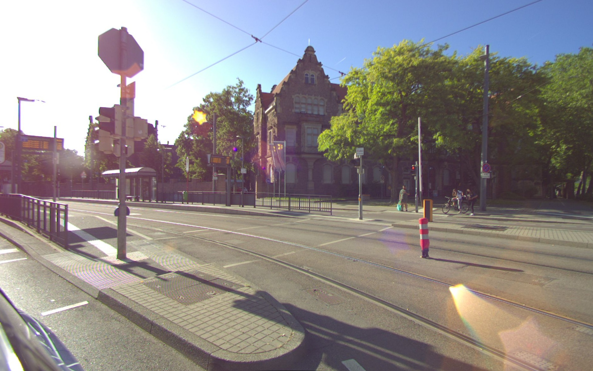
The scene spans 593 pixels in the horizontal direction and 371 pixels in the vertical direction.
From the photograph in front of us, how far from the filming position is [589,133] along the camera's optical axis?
93.2 feet

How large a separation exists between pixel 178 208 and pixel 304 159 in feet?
77.7

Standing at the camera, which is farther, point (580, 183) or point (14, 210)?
point (580, 183)

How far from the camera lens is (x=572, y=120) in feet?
98.4

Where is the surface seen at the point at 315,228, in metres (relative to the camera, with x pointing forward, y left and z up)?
(10.93, -0.83, -1.52)

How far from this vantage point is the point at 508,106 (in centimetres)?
2355

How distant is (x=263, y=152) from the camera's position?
1851 inches

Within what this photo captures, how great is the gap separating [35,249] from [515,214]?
67.4 ft

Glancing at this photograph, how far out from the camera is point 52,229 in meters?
8.30

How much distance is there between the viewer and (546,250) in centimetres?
703

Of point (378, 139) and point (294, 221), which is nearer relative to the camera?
point (294, 221)

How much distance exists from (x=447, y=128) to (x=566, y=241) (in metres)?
14.1

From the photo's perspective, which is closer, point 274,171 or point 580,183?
point 274,171

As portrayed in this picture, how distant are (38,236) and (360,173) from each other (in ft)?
137

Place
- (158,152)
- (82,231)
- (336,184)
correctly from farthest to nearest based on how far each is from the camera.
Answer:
(158,152)
(336,184)
(82,231)

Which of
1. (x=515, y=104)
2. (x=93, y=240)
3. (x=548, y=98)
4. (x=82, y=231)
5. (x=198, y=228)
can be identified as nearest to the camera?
(x=93, y=240)

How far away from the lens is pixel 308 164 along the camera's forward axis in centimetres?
4237

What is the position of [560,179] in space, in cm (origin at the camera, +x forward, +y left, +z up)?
(6543, -5704, 99)

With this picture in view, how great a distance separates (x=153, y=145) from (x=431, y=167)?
43574mm

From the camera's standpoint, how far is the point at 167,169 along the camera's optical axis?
53.0 m

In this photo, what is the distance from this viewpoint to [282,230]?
10.3 meters

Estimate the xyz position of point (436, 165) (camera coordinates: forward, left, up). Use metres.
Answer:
(50.36, -23.57, 2.97)

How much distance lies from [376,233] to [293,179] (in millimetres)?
32620
